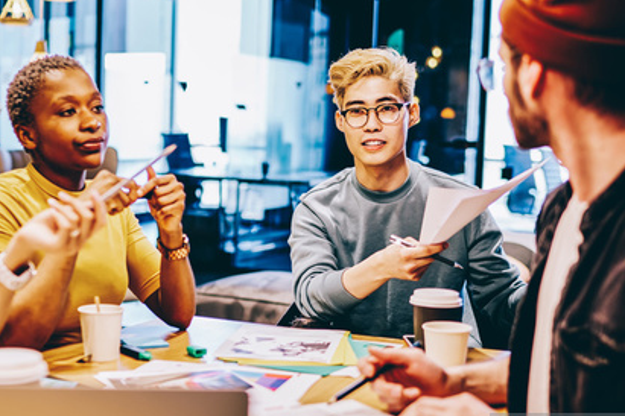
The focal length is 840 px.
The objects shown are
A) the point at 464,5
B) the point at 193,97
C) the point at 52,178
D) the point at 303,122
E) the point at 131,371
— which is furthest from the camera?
the point at 303,122

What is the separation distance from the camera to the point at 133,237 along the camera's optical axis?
2.42m

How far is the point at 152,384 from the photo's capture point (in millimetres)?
1549

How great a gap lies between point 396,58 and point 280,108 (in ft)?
23.5

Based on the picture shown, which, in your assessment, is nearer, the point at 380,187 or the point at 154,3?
the point at 380,187

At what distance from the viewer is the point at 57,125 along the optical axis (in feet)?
7.26

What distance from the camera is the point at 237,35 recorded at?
9.10m

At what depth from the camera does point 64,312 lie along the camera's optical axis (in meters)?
2.05

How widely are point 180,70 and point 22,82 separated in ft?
20.1

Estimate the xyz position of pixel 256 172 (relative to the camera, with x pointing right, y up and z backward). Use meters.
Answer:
(-0.62, 0.39, -9.28)

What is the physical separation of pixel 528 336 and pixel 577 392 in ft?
0.77

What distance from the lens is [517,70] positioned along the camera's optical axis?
138 centimetres

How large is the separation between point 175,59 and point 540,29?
7.26 metres

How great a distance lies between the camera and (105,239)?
88.3 inches

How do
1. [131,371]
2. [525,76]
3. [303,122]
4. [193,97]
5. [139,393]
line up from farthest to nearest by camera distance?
1. [303,122]
2. [193,97]
3. [131,371]
4. [525,76]
5. [139,393]

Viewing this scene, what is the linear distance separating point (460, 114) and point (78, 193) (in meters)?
5.02

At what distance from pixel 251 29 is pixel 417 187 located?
22.6 ft

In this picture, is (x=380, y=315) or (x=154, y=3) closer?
(x=380, y=315)

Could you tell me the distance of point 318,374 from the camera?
5.64ft

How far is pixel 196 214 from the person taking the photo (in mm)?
7756

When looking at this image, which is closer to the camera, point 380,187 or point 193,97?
point 380,187

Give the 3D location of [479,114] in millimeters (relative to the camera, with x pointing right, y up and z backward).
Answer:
(1266, 710, -6564)

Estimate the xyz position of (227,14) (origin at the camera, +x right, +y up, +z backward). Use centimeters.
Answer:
(-90, 205, -894)
